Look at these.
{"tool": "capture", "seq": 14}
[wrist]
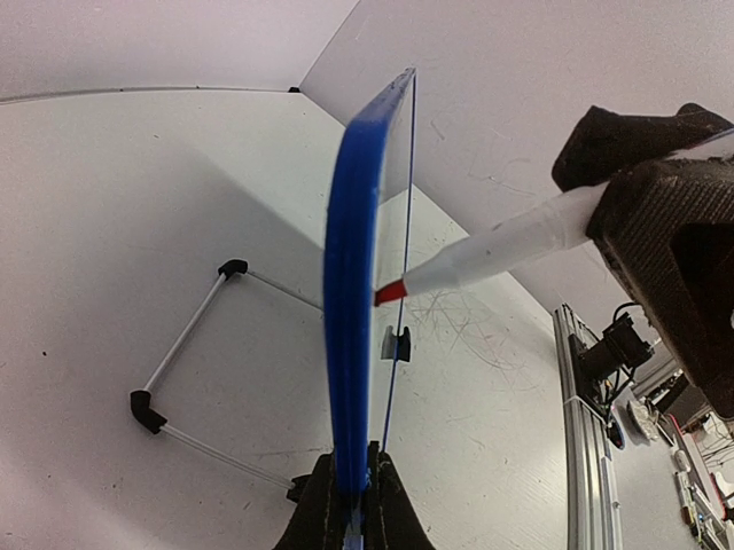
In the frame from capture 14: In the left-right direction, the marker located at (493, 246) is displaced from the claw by 2.3 cm right.
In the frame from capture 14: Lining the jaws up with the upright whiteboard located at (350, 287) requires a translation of 0.1 cm left and 6.4 cm up.
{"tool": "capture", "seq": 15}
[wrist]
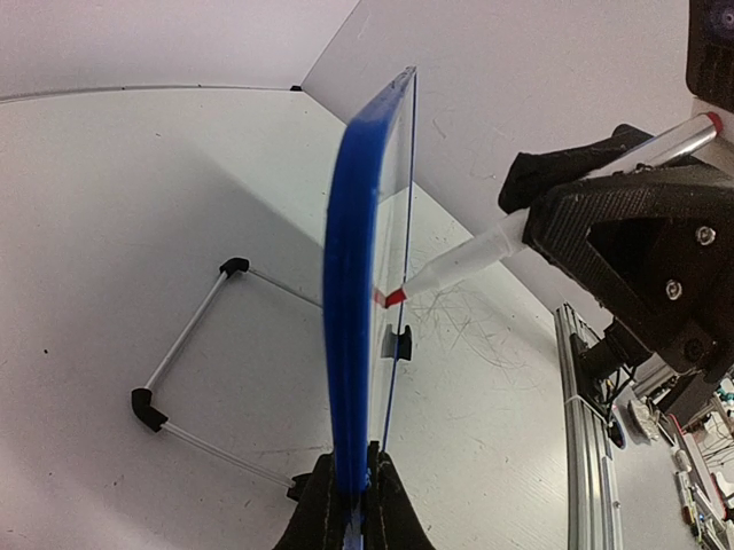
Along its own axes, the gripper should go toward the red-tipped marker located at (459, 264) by 2.7 cm right and 4.4 cm up.
